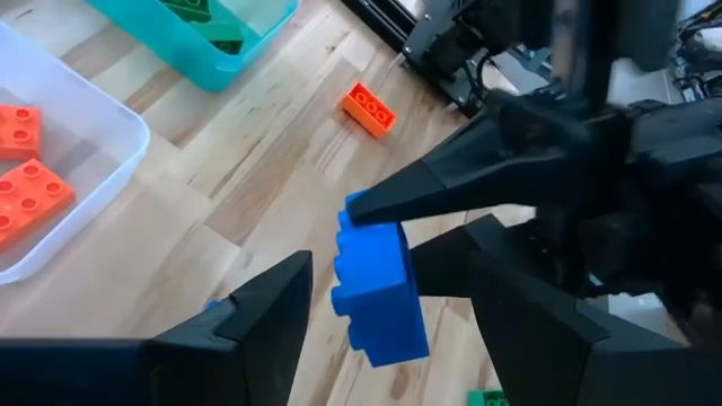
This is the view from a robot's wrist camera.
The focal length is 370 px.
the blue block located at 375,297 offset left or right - 0.6 centimetres left.
